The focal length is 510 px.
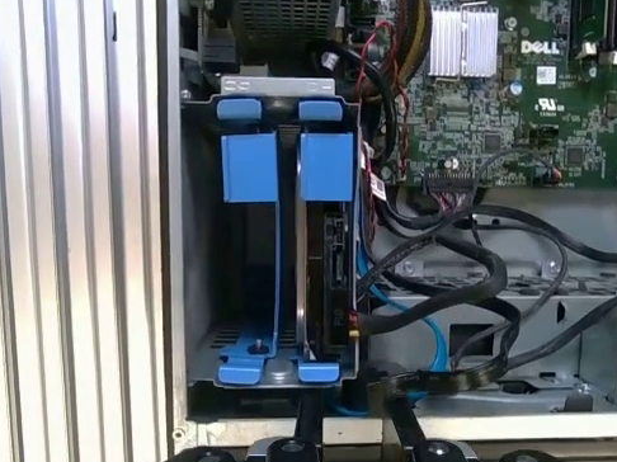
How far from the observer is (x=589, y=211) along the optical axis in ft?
1.17

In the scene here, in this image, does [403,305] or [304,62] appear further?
[304,62]

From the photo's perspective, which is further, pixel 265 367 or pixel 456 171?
pixel 456 171

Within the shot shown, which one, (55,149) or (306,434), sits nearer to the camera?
(306,434)

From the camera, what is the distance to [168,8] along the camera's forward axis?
186mm

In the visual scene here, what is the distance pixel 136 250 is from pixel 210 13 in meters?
0.18

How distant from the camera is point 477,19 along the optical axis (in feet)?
1.09

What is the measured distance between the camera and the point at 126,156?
0.35 metres

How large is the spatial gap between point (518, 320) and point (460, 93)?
0.16 m

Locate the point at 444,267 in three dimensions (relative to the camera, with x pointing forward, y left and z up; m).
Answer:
(0.351, -0.096, -0.026)

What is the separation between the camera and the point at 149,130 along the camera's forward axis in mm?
350

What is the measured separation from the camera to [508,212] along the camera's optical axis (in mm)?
343

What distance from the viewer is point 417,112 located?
337 millimetres

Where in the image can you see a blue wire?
(439, 358)

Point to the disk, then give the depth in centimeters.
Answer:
(329, 258), 20.6 centimeters

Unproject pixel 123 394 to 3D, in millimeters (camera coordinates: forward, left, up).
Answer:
(351, 131, -116)

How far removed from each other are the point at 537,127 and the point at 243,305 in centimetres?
23.1

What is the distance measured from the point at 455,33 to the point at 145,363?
30.6cm

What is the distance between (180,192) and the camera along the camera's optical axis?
0.623 ft
